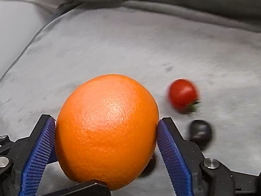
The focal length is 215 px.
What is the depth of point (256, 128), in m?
0.159
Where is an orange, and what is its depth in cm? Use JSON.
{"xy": [106, 131], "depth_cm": 10.5}
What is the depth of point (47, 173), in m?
0.222
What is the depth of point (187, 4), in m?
0.288
